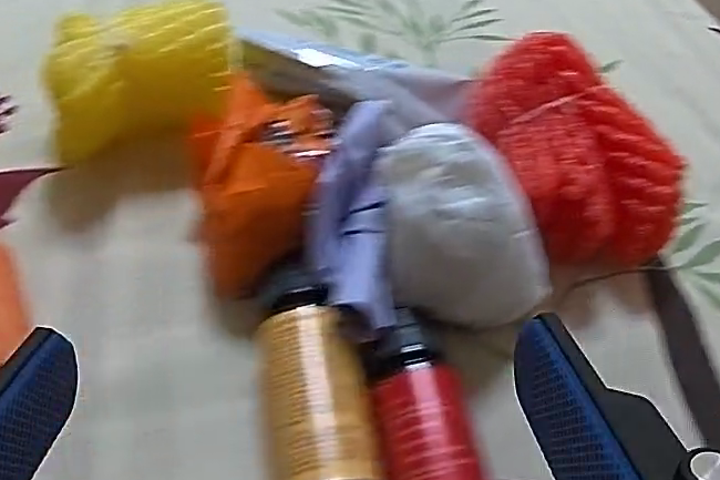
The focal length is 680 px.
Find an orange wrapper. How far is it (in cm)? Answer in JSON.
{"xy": [256, 175], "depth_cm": 18.1}
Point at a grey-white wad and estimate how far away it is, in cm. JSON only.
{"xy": [461, 225], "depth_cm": 15.9}
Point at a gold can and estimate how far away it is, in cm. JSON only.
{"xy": [317, 419], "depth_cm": 14.3}
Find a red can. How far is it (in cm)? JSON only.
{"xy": [433, 469], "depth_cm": 13.2}
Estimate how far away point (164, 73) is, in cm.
21.8
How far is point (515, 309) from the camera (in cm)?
17.5
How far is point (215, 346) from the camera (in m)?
0.18
